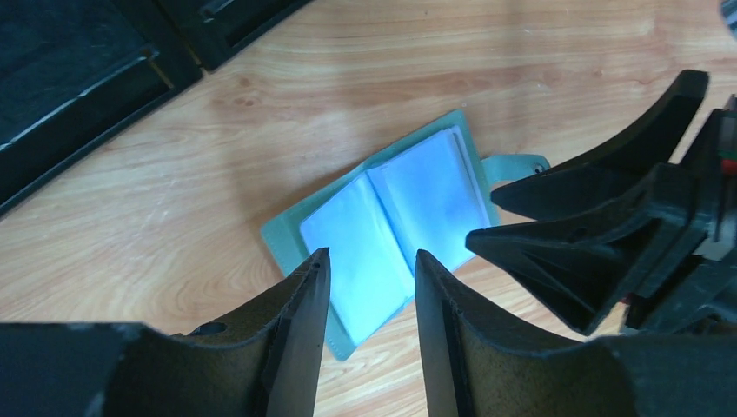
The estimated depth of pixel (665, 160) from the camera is 168 mm.
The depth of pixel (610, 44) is 304 mm.
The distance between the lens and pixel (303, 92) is 220 mm.
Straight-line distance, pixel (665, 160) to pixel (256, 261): 218 mm.
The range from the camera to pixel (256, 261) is 228 mm.
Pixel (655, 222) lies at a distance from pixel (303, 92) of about 182 mm.
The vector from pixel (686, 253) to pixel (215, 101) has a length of 220 mm.
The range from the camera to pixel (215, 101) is 203 mm.
